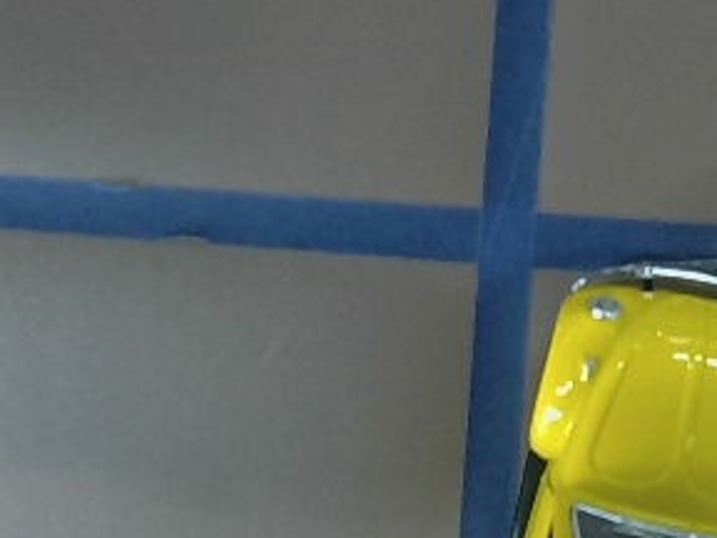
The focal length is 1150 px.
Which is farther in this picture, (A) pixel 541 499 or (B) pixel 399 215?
(B) pixel 399 215

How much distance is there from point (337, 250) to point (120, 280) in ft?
0.136

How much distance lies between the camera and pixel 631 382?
17.8 centimetres

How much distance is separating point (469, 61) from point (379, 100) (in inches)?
0.69

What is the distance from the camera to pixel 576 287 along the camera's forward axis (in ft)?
0.643

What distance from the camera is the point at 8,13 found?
22.2cm

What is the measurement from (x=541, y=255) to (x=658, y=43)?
4.3cm

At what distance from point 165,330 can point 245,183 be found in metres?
0.031

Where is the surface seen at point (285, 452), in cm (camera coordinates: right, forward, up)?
(-1.4, 21.6, -3.4)

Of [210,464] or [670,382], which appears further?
[210,464]

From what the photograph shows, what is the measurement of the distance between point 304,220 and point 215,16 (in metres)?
0.040

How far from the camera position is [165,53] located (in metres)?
0.217

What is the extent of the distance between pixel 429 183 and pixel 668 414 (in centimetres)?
6.2

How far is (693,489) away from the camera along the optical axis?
6.79 inches

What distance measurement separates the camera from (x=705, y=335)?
17.8cm

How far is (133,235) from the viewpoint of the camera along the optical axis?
0.220m

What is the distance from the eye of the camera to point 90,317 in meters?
0.222

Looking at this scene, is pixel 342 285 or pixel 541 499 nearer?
pixel 541 499

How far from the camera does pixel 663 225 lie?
202 mm

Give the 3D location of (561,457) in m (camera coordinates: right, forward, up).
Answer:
(0.032, 0.182, -0.030)

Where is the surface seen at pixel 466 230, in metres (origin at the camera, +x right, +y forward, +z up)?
(0.020, 0.208, 0.007)
